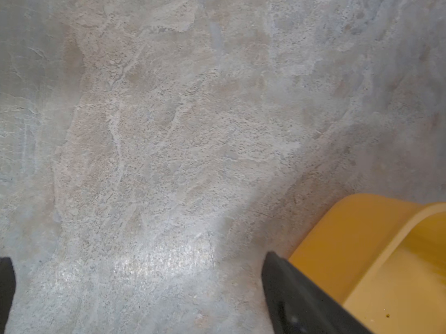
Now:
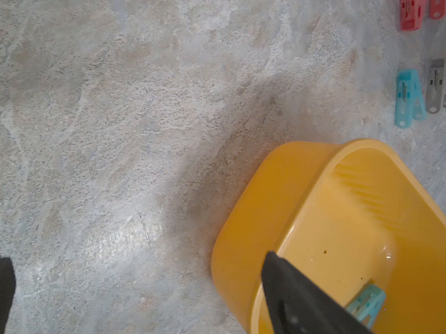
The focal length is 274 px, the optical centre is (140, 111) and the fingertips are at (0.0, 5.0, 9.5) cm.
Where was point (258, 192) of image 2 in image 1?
[326, 236]
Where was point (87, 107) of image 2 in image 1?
[178, 127]
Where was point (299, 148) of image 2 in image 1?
[374, 200]
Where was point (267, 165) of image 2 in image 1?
[336, 211]
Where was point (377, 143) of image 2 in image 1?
out of view
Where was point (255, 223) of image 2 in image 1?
[323, 265]
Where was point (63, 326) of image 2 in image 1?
[127, 321]
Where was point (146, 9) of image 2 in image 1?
[240, 50]
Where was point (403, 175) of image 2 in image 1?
out of view
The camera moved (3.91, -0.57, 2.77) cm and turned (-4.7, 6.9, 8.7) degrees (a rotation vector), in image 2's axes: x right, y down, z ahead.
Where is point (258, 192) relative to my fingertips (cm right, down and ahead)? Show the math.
Match in image 1: (326, 236)
Lens distortion: small
Corrected for the turn = (326, 236) rotated by (4.7, -6.9, -8.7) degrees = (290, 178)
Shift in x = 290 - 258 = 32 px
Pixels from centre = 290 - 140 = 150 px
Depth = (focal length * move right - pixels from centre * move ahead) / shift = (274 * 3.91 - 150 * 2.77) / 32 = (1071.34 - 415.5) / 32 = 655.84 / 32 = 20.5 cm
Right of the camera ≈ 8.8 cm
Down from the camera ≈ 5.7 cm
From the fingertips = (right, down, depth) - fingertips = (8.8, 5.7, 20.5) - (0.0, 5.0, 9.5) = (8.8, 0.7, 11.0) cm
Between the fingers? no
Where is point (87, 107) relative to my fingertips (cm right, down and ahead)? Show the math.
Match in image 1: (178, 127)
Lens distortion: small
Corrected for the turn = (178, 127) rotated by (4.7, -6.9, -8.7) degrees = (145, 101)
Shift in x = 145 - 87 = 58 px
Pixels from centre = 145 - 140 = 5 px
Depth = (focal length * move right - pixels from centre * move ahead) / shift = (274 * 3.91 - 5 * 2.77) / 58 = (1071.34 - 13.85) / 58 = 1057.49 / 58 = 18.2 cm
Right of the camera = (x - centre x) * depth / focal length = (87 - 140) * 18.2 / 274 = -3.5 cm
Down from the camera = (y - centre y) * depth / focal length = (107 - 111) * 18.2 / 274 = -0.3 cm
From the fingertips = (right, down, depth) - fingertips = (-3.5, -0.3, 18.2) - (0.0, 5.0, 9.5) = (-3.5, -5.3, 8.7) cm
Between the fingers? no
